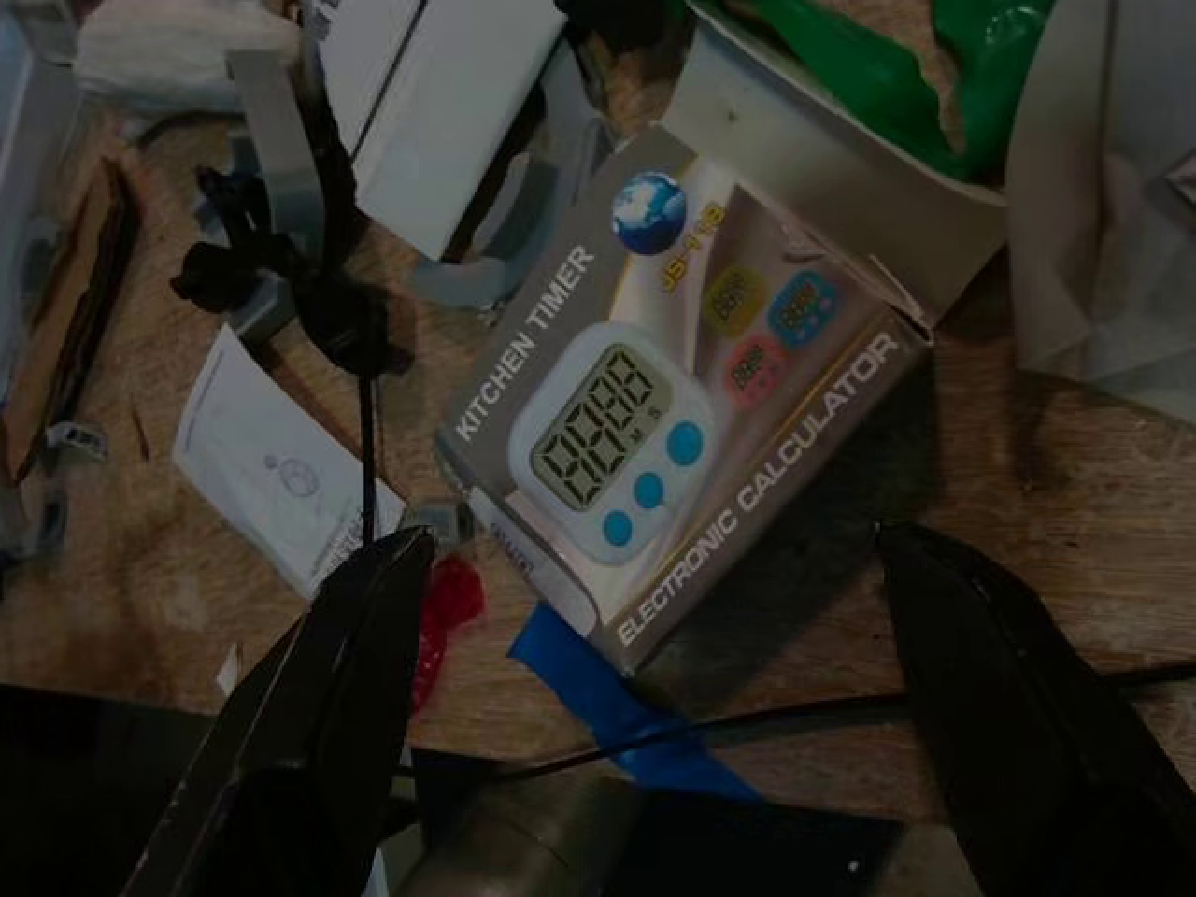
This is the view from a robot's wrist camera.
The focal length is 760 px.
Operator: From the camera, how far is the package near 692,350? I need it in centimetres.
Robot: about 12.3 cm
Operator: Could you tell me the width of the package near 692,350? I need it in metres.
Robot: about 0.075 m
